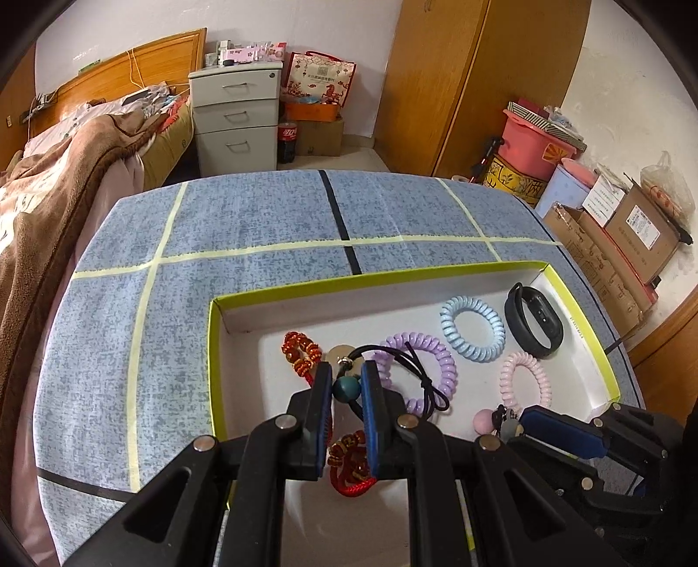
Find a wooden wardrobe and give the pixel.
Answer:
[480, 79]

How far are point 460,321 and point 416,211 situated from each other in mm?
129

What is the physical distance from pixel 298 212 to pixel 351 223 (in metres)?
0.049

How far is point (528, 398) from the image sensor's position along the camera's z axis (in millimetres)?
149

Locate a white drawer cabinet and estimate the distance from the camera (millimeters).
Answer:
(236, 118), 888 millimeters

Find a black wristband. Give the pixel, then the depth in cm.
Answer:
[535, 321], 19.3 cm

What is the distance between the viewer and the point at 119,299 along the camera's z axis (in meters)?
0.146

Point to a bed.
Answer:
[66,175]

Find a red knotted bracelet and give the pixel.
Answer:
(301, 351)

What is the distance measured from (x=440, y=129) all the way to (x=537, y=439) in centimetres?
106.1

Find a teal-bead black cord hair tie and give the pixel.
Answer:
[347, 389]

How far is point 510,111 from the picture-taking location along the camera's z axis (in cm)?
67.4

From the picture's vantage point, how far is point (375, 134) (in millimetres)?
1465

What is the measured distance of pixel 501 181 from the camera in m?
0.846

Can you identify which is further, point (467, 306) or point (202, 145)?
point (202, 145)

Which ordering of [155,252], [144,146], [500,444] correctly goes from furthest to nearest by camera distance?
[144,146], [155,252], [500,444]

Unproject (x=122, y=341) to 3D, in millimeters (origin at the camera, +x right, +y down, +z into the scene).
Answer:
(-145, 27, 130)

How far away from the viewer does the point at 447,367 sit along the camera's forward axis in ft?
0.505

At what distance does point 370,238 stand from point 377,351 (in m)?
0.105

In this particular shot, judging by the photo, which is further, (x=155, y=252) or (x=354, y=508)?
(x=155, y=252)

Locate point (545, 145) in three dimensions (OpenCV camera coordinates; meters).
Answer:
(0.724, -0.558, 0.640)

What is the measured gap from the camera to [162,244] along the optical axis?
185 millimetres

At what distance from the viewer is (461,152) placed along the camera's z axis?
34.42 inches
